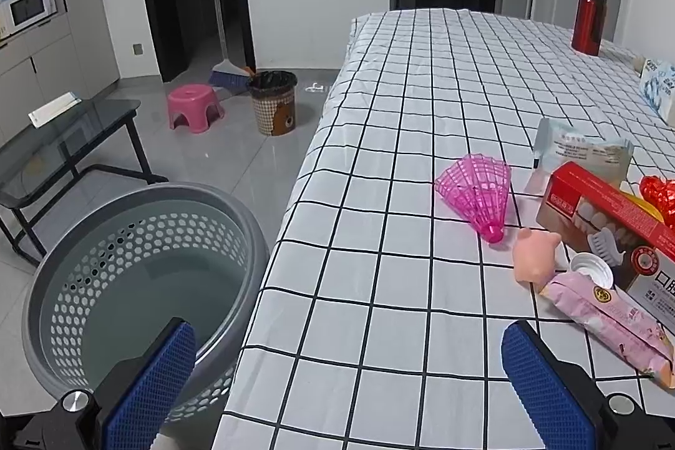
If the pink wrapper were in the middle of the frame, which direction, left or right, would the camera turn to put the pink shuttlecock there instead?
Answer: Left.
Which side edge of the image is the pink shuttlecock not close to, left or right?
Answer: Left.
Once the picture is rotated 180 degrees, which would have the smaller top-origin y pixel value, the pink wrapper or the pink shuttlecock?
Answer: The pink wrapper.
